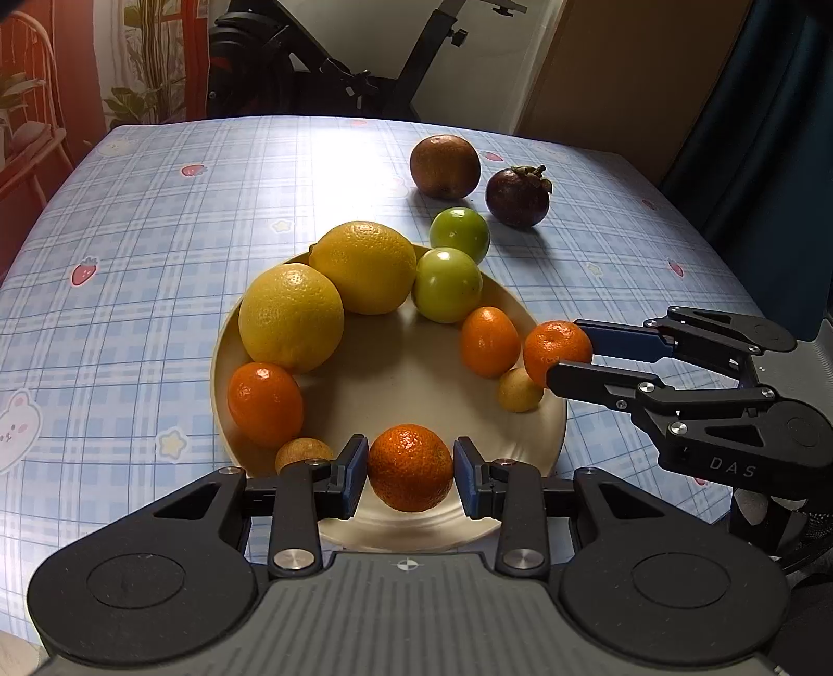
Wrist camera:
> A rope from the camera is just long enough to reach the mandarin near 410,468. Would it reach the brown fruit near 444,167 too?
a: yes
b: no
b
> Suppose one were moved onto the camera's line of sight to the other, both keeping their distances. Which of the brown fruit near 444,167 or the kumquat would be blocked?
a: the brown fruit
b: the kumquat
a
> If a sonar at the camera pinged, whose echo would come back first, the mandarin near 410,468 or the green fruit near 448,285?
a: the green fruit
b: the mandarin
b
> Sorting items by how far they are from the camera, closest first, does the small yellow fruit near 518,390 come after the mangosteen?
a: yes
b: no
b
